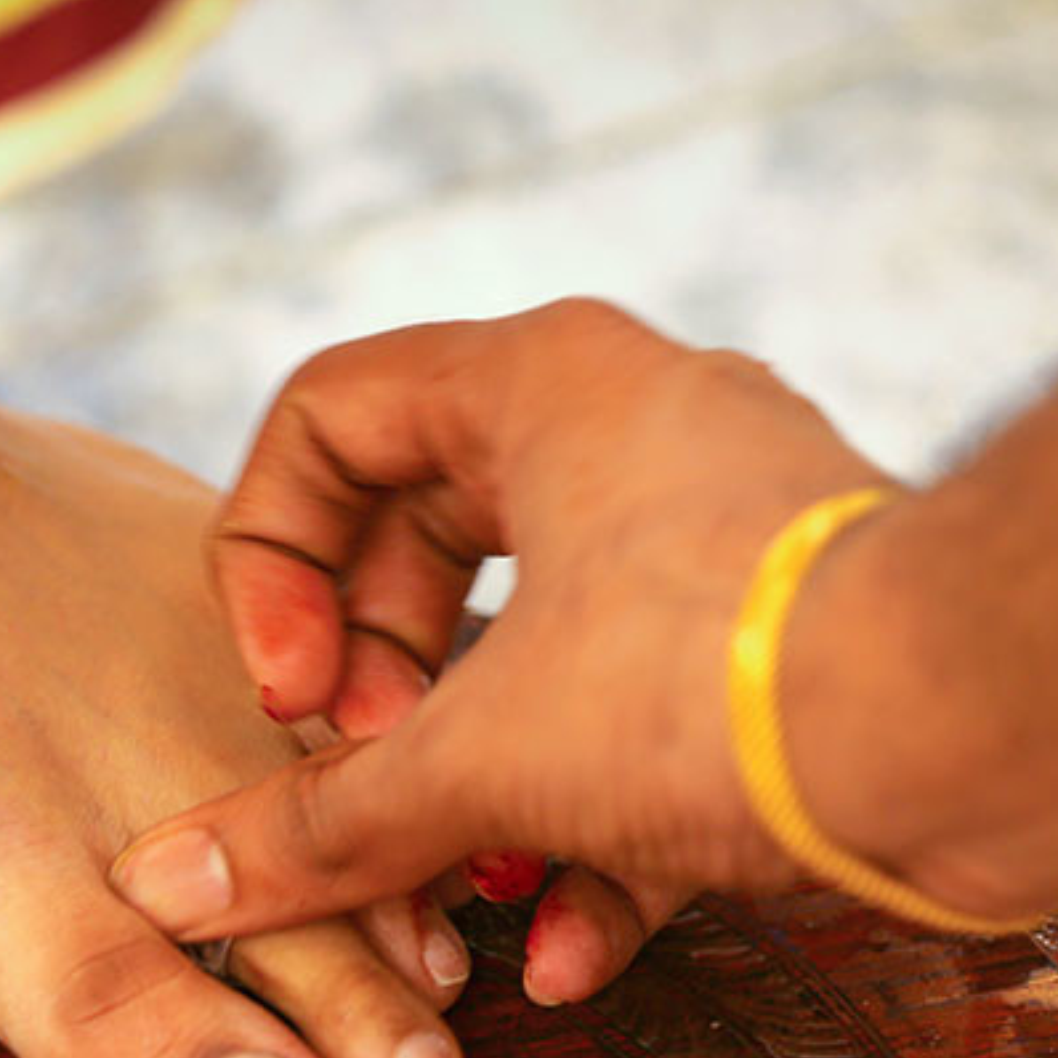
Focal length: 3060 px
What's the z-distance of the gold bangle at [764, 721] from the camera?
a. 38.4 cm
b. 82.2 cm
a. 38.4 cm
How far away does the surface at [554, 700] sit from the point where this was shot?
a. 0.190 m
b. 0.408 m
b. 0.408 m
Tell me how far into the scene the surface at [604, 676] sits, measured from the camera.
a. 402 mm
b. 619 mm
a. 402 mm
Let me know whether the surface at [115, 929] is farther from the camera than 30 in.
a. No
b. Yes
a. No
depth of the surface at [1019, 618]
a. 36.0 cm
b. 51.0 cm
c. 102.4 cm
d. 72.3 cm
a. 36.0 cm
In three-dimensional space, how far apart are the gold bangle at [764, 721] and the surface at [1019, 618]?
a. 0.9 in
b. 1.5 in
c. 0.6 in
b. 1.5 in
